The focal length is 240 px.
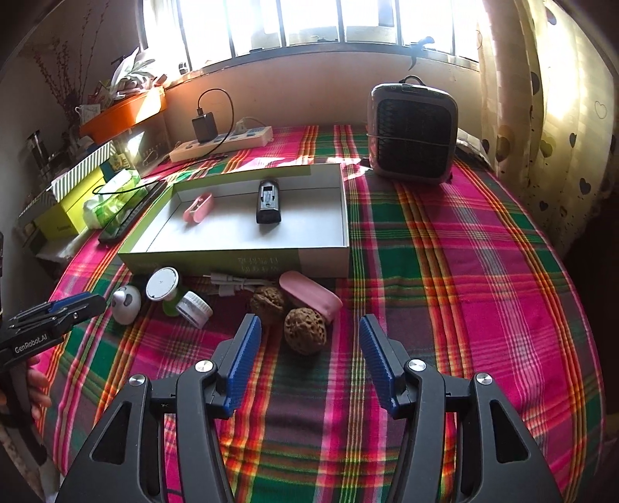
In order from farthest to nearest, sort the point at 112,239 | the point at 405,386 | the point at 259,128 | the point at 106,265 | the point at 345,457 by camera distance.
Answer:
the point at 259,128 → the point at 112,239 → the point at 106,265 → the point at 345,457 → the point at 405,386

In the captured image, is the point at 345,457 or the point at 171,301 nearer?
the point at 345,457

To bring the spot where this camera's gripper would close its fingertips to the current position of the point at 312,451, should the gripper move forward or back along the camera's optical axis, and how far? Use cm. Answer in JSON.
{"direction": "back", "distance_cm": 2.1}

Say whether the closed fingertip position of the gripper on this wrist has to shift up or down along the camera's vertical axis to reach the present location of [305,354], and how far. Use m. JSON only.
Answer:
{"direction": "down", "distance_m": 0.025}

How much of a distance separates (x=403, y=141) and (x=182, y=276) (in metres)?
0.29

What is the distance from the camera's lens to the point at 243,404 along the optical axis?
132mm

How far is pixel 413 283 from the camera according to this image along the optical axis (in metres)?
0.18

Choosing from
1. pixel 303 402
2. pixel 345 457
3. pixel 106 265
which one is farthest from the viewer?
pixel 106 265

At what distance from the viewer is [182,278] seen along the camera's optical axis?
212 millimetres

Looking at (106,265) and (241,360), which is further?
(106,265)

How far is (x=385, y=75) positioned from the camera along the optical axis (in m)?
0.41

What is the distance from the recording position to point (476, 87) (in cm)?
35.8

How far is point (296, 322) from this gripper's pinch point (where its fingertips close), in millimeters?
17

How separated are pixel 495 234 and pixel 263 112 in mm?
575

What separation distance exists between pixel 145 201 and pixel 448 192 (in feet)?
1.55

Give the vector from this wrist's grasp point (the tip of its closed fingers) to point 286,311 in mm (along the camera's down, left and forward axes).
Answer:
(0, 16, 34)

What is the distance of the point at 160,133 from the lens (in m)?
0.53

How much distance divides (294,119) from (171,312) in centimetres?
53.8

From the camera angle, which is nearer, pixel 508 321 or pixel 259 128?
pixel 508 321

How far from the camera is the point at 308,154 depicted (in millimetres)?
387

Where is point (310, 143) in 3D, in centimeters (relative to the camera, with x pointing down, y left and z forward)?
(-22.7, -0.4, 42.9)

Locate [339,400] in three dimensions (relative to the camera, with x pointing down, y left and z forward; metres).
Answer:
(0.088, -0.020, 0.130)

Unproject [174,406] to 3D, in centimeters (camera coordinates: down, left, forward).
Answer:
(5.1, 4.6, 6.1)

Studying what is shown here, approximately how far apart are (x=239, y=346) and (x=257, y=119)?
56.2cm

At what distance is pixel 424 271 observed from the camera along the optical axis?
192 millimetres

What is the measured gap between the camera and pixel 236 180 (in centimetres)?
29.0

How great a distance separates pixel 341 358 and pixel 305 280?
0.06 m
